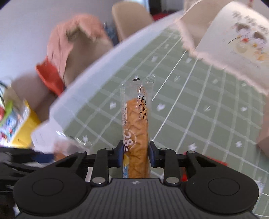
(1) Compute the depth of the spot at <179, 107> in camera coordinates. A rough figure will do. Tell me briefly.
Solution: The z-distance from the camera to the spot at <179, 107> is 0.26m.
(2) how far is it the green checked cloth at <202, 118> to the spot at <87, 106>
A rough figure will do. Tell me briefly.
Solution: Between the green checked cloth at <202, 118> and the spot at <87, 106>, the distance is 0.27m.
(3) How far from the camera would you say the spot at <96, 110> is? A rough figure will do. Tell me briefly.
Solution: The z-distance from the camera to the spot at <96, 110> is 0.29m.
